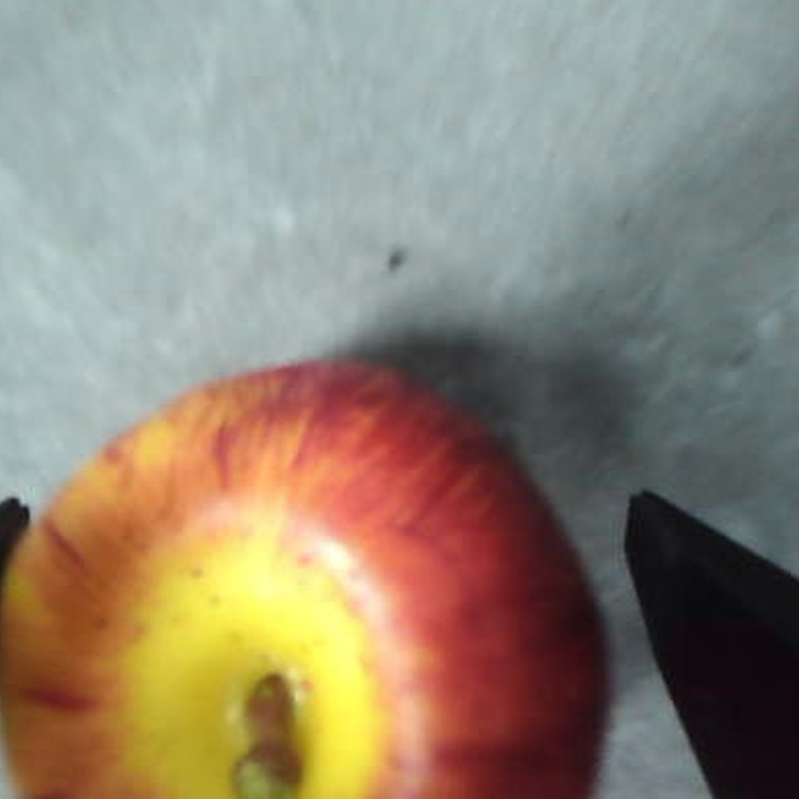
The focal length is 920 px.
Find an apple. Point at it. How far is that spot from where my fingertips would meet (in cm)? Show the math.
Where the fingertips would meet: pixel (338, 525), depth ~ 12.3 cm
Apple: pixel (302, 592), depth ~ 9.3 cm
Ahead = object depth - fingertip depth = 9.3 - 12.3 = -3.0 cm
Right of the fingertips ~ -0.4 cm
Down from the fingertips ~ -0.1 cm
Straight-line distance = sqrt(ahead**2 + right**2 + down**2) = sqrt((-3.0)**2 + (-0.4)**2 + (-0.1)**2) = 3.0 cm
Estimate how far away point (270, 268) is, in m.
0.162
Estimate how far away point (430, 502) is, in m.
0.094
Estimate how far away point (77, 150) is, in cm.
17.0
